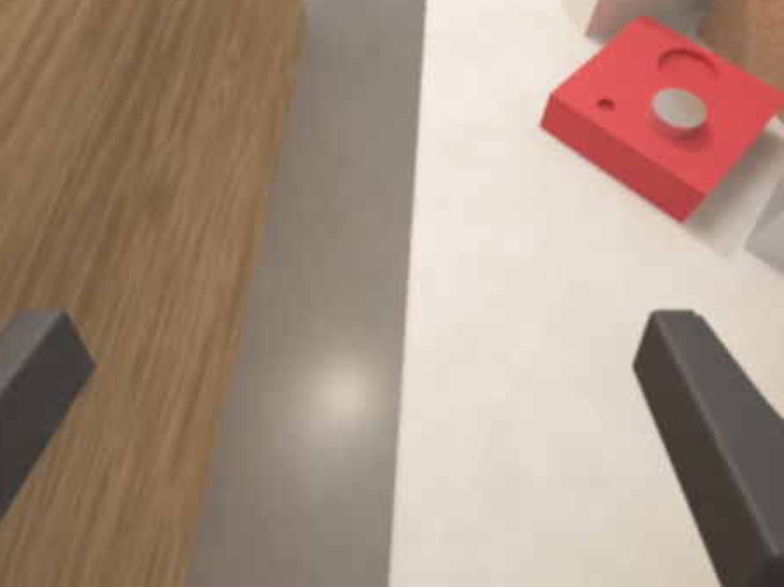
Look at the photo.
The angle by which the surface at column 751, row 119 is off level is 0°.
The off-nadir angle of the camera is 25°.
